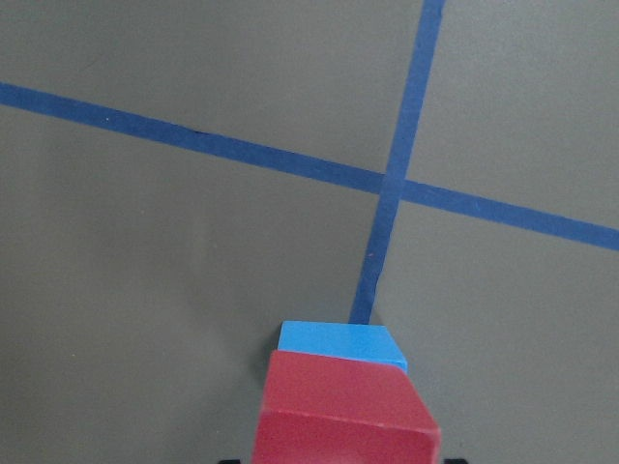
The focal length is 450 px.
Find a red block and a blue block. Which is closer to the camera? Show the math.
Red block: at (332, 410), depth ≈ 12.9 cm
Blue block: at (353, 335), depth ≈ 20.1 cm
Comparison: 12.9 < 20.1
Closer: red block
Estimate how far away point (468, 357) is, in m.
0.221
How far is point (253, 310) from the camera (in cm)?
21.7
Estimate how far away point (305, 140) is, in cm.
21.1
